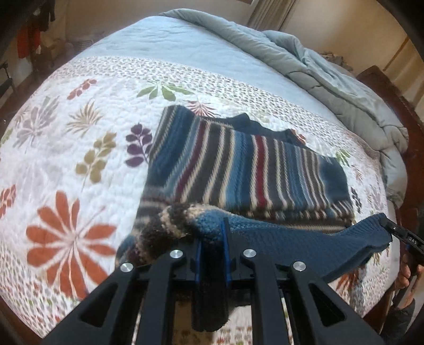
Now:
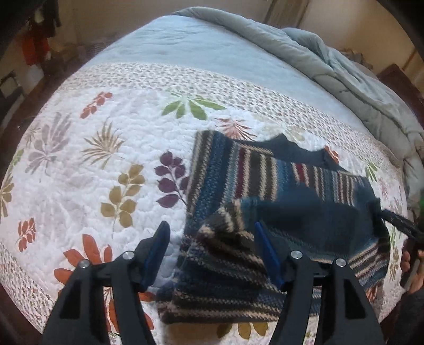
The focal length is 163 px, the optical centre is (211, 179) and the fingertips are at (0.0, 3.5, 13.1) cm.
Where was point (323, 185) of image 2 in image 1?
[284, 155]
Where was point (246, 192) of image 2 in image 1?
[203, 152]
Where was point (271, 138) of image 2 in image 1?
[234, 117]
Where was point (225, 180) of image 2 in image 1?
[184, 142]
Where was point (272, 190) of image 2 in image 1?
[229, 154]
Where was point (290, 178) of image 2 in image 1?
[248, 145]
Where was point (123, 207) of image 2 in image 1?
[94, 166]
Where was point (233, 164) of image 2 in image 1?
[193, 131]
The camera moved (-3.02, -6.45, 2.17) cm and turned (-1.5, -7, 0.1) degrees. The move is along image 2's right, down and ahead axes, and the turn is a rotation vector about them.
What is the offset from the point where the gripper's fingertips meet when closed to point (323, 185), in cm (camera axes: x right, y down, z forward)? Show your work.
Match in image 1: (284, 155)
Lens distortion: too large to triangulate
Depth ≈ 25.2 cm
Right of the camera ≈ 20.8 cm
Down from the camera ≈ 1.0 cm
From the fingertips = (right, down, depth) - fingertips = (20.8, 1.0, 25.2) - (0.0, 3.5, 13.1) = (20.8, -2.5, 12.1) cm
Between the fingers? no
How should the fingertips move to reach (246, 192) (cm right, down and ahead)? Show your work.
Match in image 1: (203, 152)
Lens distortion: small
Corrected for the turn = (203, 152) rotated by (1.5, 7, -0.1) degrees = (223, 148)
Shift in y = 148 - 192 = -44 px
Pixels from centre = 148 - 179 = -31 px
Depth = (focal length * move down - pixels from centre * move ahead) / shift = (163 * (-6.45) - (-31) * 2.17) / (-44) = (-1051.35 - (-67.27)) / (-44) = -984.08 / (-44) = 22.4 cm
Right of the camera = (x - centre x) * depth / focal length = (246 - 211) * 22.4 / 163 = 4.8 cm
Down from the camera = (y - centre y) * depth / focal length = (192 - 179) * 22.4 / 163 = 1.8 cm
From the fingertips = (right, down, depth) - fingertips = (4.8, 1.8, 22.4) - (0.0, 3.5, 13.1) = (4.8, -1.7, 9.3) cm
Between the fingers? no
